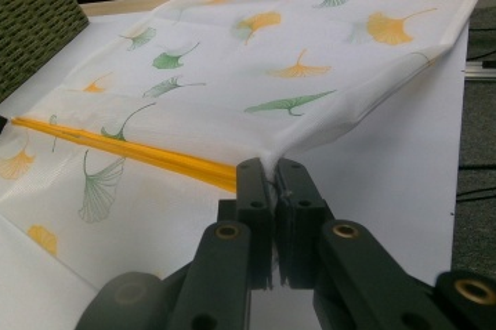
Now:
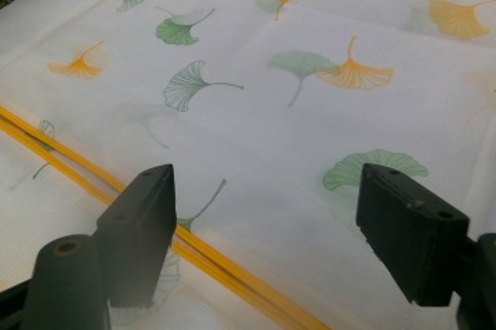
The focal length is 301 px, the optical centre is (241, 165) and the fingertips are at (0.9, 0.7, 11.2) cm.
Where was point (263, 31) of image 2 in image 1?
[234, 53]
